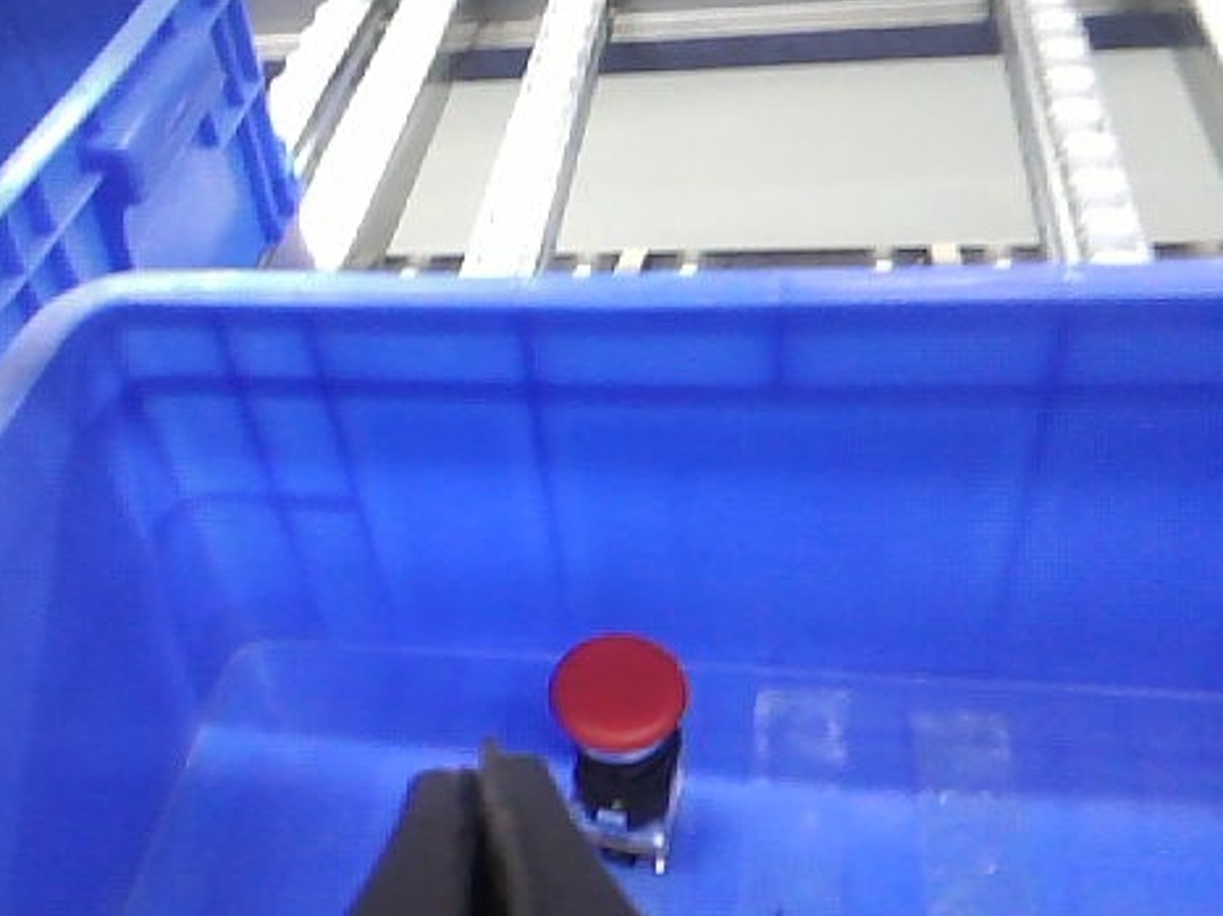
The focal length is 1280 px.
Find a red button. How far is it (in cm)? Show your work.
Position in the image: (618, 694)
Edge pixels: (549, 694), (688, 694)
Size in pixels = 688 - 549 = 139 px
Actual size ≈ 3.8 cm
Distance = focal length * actual size / size in pixels = 1280 * 3.8 / 139 = 35.0 cm
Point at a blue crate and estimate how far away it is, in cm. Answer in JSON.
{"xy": [258, 544], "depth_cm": 44.0}
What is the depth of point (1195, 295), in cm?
31.1
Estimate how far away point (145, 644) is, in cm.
41.9
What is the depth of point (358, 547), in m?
0.43
